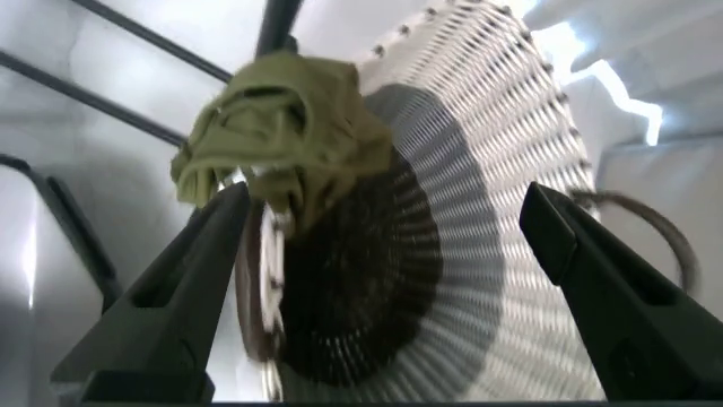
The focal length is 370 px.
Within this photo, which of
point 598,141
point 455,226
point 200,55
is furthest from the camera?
point 598,141

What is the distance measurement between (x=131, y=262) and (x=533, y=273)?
60.5 centimetres

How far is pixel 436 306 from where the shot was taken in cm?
57.5

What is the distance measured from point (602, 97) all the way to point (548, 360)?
0.96m

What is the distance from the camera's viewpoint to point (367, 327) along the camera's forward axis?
67.9 cm

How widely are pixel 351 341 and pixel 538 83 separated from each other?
515mm

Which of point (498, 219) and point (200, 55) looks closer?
point (498, 219)

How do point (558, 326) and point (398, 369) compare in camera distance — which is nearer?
point (558, 326)

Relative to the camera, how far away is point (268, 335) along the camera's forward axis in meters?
0.22

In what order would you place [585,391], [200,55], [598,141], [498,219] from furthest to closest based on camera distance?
1. [598,141]
2. [200,55]
3. [498,219]
4. [585,391]

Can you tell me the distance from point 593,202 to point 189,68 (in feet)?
2.14

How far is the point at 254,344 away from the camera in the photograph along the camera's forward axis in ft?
0.71

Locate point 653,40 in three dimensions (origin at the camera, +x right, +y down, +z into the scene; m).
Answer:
(0.694, -0.385, 0.845)

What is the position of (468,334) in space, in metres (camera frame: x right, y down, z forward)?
(0.148, 0.174, 0.487)

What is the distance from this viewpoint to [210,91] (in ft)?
2.16

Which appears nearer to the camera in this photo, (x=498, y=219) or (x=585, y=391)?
(x=585, y=391)

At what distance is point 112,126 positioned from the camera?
60.0cm

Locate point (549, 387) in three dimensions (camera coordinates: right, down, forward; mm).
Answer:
(188, 179, 354)

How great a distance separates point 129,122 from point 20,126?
147mm

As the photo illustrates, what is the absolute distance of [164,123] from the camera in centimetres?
63.0

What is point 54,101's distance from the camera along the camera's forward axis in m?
0.57

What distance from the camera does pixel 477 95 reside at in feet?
1.38

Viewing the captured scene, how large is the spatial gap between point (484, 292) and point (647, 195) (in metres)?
0.71
